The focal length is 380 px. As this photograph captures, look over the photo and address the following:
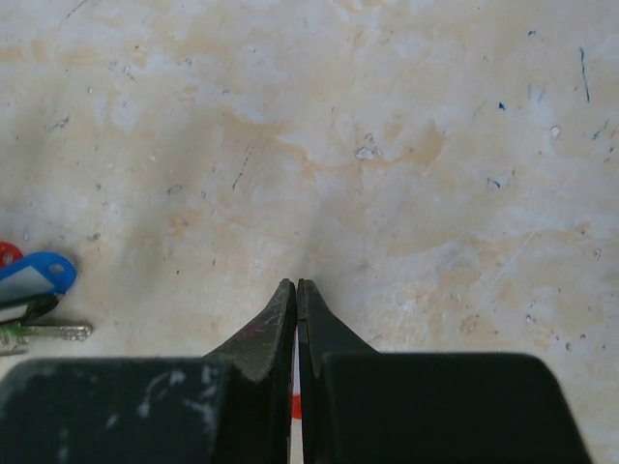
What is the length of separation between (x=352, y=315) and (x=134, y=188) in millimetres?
112

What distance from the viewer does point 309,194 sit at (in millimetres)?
167

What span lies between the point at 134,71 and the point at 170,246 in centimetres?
8.1

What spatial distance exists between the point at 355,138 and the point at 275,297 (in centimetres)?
8.4

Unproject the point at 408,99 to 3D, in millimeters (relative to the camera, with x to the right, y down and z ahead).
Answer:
(44, -60, 167)

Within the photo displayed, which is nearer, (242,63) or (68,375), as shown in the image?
(68,375)

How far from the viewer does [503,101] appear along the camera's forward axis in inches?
6.53

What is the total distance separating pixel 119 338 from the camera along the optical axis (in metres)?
0.169

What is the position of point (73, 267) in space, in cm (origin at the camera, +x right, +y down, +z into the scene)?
(-10.6, 1.4, 16.8)

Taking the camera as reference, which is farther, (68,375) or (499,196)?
(499,196)

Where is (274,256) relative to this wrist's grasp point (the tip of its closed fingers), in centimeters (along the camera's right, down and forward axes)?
(-1.2, -1.1, 1.8)

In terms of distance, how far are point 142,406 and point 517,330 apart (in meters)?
0.172

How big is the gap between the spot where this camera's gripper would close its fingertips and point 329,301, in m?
0.023

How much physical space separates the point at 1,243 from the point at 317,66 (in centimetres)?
16.3

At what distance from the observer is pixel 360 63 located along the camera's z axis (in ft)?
0.550

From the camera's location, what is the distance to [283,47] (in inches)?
6.64

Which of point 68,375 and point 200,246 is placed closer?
point 68,375

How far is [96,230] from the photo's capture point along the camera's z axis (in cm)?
16.9

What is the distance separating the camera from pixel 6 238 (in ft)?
0.559

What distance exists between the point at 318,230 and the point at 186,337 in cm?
7.6

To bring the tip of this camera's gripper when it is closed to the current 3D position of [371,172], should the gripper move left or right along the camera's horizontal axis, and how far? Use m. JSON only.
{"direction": "right", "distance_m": 0.031}

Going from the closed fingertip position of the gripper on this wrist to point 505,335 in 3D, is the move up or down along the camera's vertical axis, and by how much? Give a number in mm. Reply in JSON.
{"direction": "down", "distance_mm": 24}

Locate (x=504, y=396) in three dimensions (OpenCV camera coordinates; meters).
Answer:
(0.017, 0.014, 0.032)

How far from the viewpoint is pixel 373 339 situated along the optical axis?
166 mm

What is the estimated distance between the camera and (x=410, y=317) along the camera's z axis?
0.166 m
